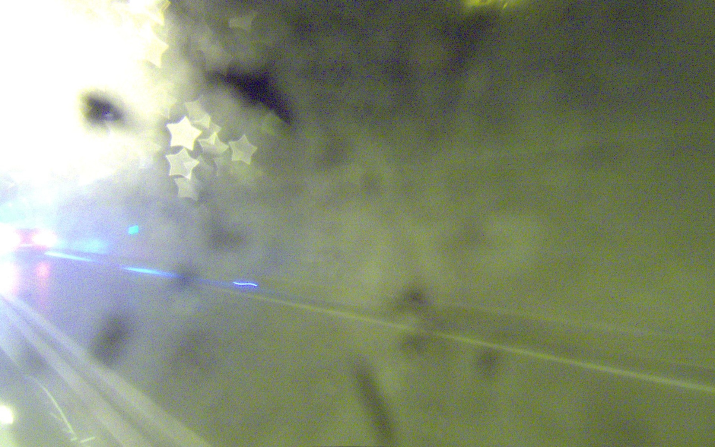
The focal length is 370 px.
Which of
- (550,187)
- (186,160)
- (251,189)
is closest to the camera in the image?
(550,187)

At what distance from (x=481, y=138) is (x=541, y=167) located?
3.69 feet

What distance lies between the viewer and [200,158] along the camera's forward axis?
1275cm

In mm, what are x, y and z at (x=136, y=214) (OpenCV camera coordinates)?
(-10282, -353, 17695)

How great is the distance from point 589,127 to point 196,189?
1210 centimetres

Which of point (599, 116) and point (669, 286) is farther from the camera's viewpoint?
point (599, 116)

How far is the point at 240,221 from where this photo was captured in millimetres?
11619

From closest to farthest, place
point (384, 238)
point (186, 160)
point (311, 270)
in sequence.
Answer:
1. point (384, 238)
2. point (311, 270)
3. point (186, 160)

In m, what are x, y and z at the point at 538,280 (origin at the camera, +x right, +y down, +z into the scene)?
(2.90, 0.88, 5.78)

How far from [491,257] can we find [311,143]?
16.6ft

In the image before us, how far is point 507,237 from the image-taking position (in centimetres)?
619

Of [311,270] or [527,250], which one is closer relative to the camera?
[527,250]

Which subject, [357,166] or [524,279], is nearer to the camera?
[524,279]

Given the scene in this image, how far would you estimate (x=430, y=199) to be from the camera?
23.5ft

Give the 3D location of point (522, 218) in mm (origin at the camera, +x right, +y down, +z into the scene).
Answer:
(2801, -58, 6097)

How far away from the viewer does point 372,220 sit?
8.11 metres

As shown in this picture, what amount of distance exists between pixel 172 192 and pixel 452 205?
12029 millimetres

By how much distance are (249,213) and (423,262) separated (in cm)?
617

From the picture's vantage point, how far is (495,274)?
623cm

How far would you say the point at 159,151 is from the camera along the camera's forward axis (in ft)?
47.3

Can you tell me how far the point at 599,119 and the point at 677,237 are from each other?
1.82 metres

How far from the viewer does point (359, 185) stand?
839 centimetres

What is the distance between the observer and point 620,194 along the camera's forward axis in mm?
5200
